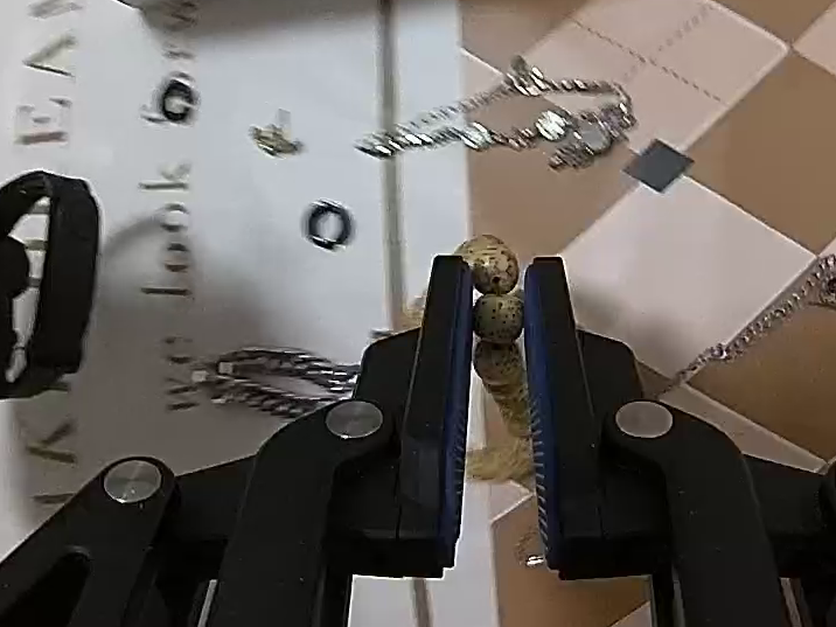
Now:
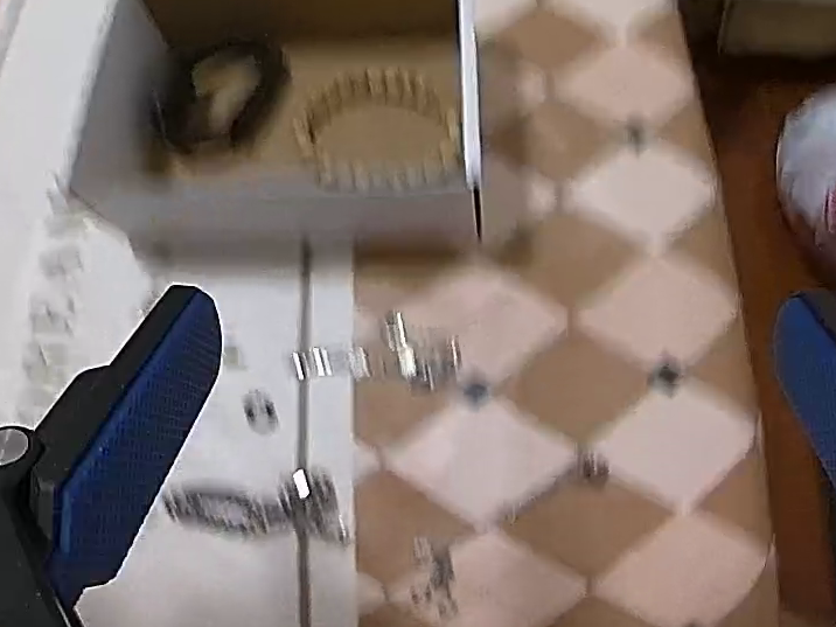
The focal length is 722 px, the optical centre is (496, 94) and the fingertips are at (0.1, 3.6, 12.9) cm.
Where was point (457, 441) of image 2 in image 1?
[635, 240]
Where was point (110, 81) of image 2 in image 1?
out of view
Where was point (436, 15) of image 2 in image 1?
out of view
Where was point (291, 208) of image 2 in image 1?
out of view
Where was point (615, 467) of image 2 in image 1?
out of view
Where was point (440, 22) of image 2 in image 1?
out of view
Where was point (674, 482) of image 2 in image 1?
out of view
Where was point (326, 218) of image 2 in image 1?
out of view
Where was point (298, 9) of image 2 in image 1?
out of view
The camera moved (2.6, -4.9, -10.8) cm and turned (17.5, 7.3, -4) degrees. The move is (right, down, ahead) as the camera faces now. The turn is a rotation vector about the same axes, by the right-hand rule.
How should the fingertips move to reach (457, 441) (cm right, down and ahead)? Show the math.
Match in image 1: (635, 240)
Lens distortion: too large to triangulate
Estimated depth ~ 28.2 cm
Right of the camera ~ -1.7 cm
Down from the camera ~ 14.8 cm
From the fingertips = (right, down, depth) - fingertips = (-1.7, 14.8, 28.2) - (0.1, 3.6, 12.9) = (-1.8, 11.2, 15.3) cm
Between the fingers? no
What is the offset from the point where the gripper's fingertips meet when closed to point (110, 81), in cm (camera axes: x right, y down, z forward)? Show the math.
Match in image 1: out of view, so can't triangulate
Estimated depth ~ 31.0 cm
Right of the camera ~ -18.5 cm
Down from the camera ~ -0.7 cm
From the fingertips = (right, down, depth) - fingertips = (-18.5, -0.7, 31.0) - (0.1, 3.6, 12.9) = (-18.6, -4.3, 18.1) cm
Between the fingers? no
